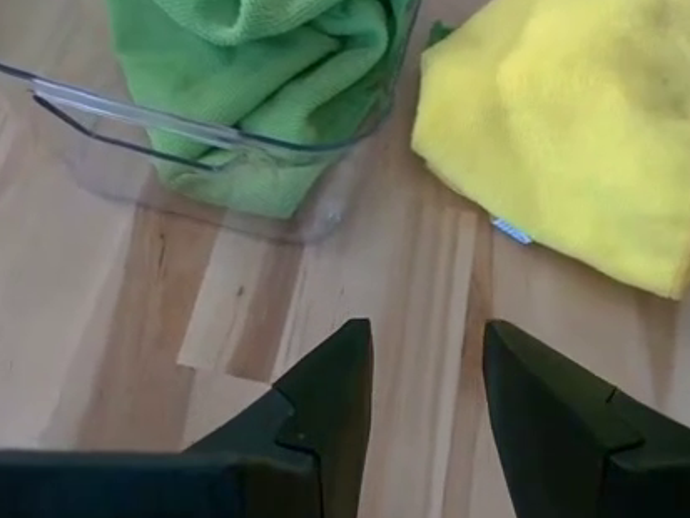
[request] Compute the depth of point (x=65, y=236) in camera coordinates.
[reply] around 271 millimeters
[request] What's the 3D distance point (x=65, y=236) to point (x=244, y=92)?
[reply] around 111 millimeters
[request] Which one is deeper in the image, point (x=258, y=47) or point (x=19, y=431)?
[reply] point (x=258, y=47)
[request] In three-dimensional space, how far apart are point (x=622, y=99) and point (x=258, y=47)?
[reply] around 178 millimeters
